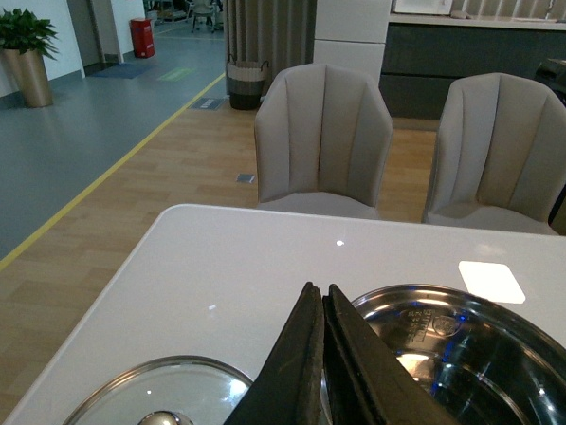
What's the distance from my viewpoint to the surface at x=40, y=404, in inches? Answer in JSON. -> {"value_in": 17.3}
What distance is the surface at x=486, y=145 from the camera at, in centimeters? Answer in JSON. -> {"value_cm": 133.7}
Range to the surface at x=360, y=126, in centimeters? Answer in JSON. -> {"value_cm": 134.1}
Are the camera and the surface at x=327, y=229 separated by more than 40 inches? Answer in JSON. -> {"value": false}
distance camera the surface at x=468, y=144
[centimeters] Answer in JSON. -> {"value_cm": 131.4}
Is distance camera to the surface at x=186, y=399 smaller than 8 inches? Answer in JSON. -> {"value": false}
